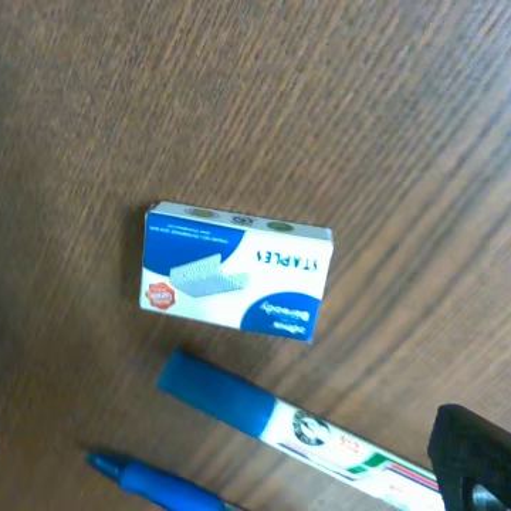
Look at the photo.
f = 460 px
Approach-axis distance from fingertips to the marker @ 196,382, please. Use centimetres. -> 4.7 cm
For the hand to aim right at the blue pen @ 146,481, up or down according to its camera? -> down
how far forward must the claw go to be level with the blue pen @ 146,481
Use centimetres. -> 5.1 cm
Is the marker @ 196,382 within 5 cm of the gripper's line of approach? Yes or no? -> yes
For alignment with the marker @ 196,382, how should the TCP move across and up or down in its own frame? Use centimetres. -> 0.6 cm left and 2.9 cm down
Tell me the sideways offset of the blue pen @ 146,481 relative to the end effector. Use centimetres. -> 2.5 cm left
